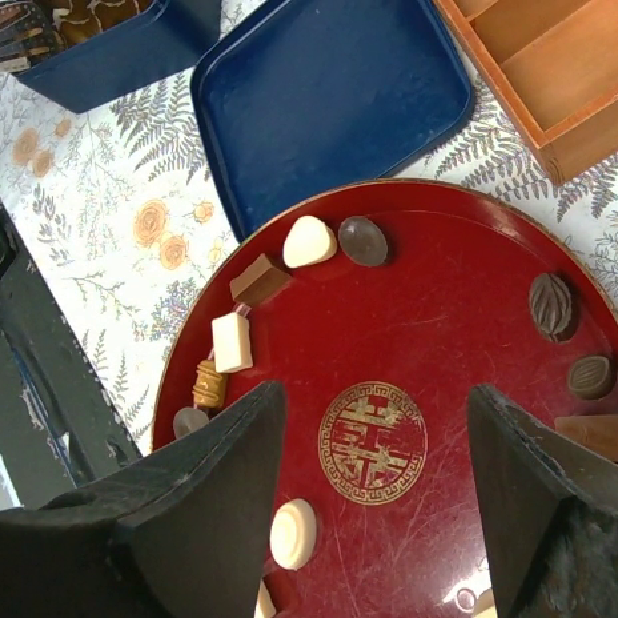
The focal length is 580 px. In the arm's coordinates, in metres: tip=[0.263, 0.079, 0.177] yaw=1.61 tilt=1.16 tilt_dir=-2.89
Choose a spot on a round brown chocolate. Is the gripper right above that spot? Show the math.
Round brown chocolate: at (590, 372)
Spot straight below the gripper: (522, 430)
Gap right in the picture ≈ 0.038 m
Gap up in the picture ≈ 0.026 m
Picture right, in the arm's axes = (cos(yaw), sin(yaw)) = (cos(1.61), sin(1.61)) = (-0.039, 0.999)
Picture up, in the arm's axes = (-sin(yaw), cos(yaw)) = (-0.999, -0.039)
Move = gap right × picture right + gap up × picture up = 0.038 × (-0.039, 0.999) + 0.026 × (-0.999, -0.039) = (-0.027, 0.037) m
Target = tip + move = (0.263, 0.079) + (-0.027, 0.037) = (0.236, 0.116) m
Length of the move = √((-0.027)² + 0.037²) = 0.046 m
Lined up (within 0.02 m)? 0.046 ≥ 0.02, so no
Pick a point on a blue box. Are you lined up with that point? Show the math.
Blue box: at (155, 45)
Spot straight below the gripper: (522, 430)
Gap right in the picture ≈ -0.253 m
Gap up in the picture ≈ 0.299 m
Picture right, in the arm's axes = (cos(yaw), sin(yaw)) = (cos(1.61), sin(1.61)) = (-0.039, 0.999)
Picture up, in the arm's axes = (-sin(yaw), cos(yaw)) = (-0.999, -0.039)
Move = gap right × picture right + gap up × picture up = -0.253 × (-0.039, 0.999) + 0.299 × (-0.999, -0.039) = (-0.289, -0.264) m
Target = tip + move = (0.263, 0.079) + (-0.289, -0.264) = (-0.026, -0.185) m
Length of the move = √((-0.289)² + (-0.264)²) = 0.391 m
Lined up (within 0.02 m)? 0.391 ≥ 0.02, so no
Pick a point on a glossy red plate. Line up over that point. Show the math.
Glossy red plate: at (378, 340)
Spot straight below the gripper: (522, 430)
Gap right in the picture ≈ -0.080 m
Gap up in the picture ≈ 0.055 m
Picture right, in the arm's axes = (cos(yaw), sin(yaw)) = (cos(1.61), sin(1.61)) = (-0.039, 0.999)
Picture up, in the arm's axes = (-sin(yaw), cos(yaw)) = (-0.999, -0.039)
Move = gap right × picture right + gap up × picture up = -0.080 × (-0.039, 0.999) + 0.055 × (-0.999, -0.039) = (-0.052, -0.082) m
Target = tip + move = (0.263, 0.079) + (-0.052, -0.082) = (0.211, -0.003) m
Length of the move = √((-0.052)² + (-0.082)²) = 0.097 m
Lined up before moving (within 0.02 m)? 0.097 ≥ 0.02, so no
